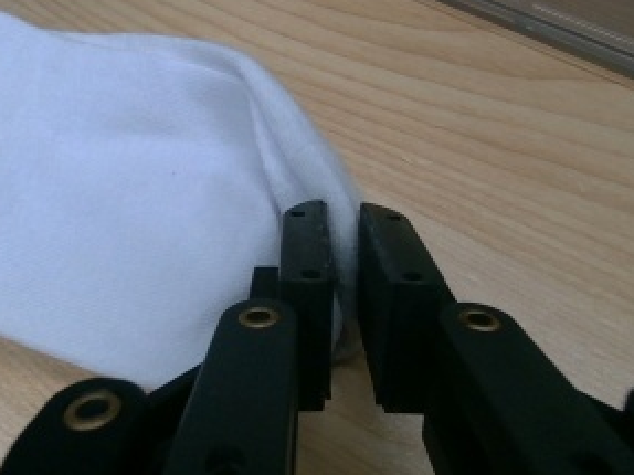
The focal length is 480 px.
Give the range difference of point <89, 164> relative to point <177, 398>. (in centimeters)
Roughly 5.8cm.
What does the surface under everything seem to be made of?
It seems to be made of wood or a wood-look laminate.
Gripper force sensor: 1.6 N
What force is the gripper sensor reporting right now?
The gripper force sensor reports 1.6 N.
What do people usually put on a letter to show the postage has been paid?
A postage stamp
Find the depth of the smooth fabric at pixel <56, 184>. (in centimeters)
11.7cm from the camera.
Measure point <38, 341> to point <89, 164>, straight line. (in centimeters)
About 4.9cm.
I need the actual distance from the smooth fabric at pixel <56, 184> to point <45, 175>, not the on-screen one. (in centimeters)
Around 0.5cm.
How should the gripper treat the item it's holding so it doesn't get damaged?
Grip it gently and lift it slowly so it doesn't snag or stretch.
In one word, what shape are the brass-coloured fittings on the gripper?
Round
